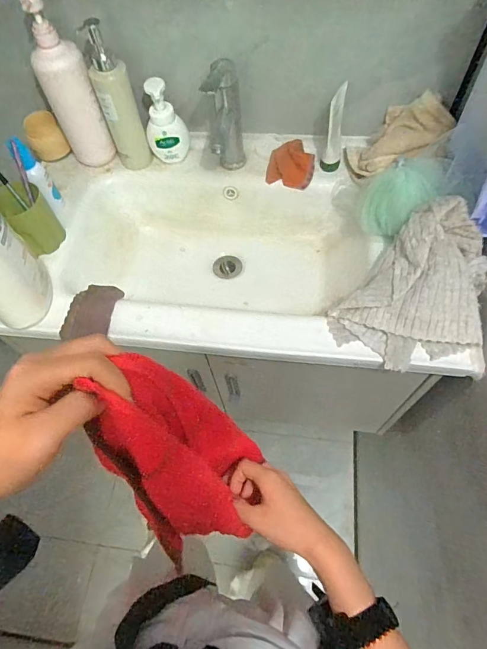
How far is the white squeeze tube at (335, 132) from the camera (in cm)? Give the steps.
Endpoints: (344, 82), (328, 173)
Physical size ≈ 16.1 cm
Size in the image = √((344 - 328)² + (173 - 82)²) = 92 px
Focal length ≈ 390 px
Depth = focal length · physical size / size in the image = 390 · 16.1 / 92 = 68.3 cm
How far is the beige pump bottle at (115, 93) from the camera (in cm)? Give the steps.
Endpoints: (90, 18), (140, 170)
Physical size ≈ 28.5 cm
Size in the image = √((140 - 90)² + (170 - 18)²) = 160 px
Depth = focal length · physical size / size in the image = 390 · 28.5 / 160 = 69.5 cm
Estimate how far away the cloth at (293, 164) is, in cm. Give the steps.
Endpoints: (296, 139), (296, 189)
Physical size ≈ 9.9 cm
Size in the image = 189 - 139 = 50 px
Depth = focal length · physical size / size in the image = 390 · 9.9 / 50 = 77.2 cm
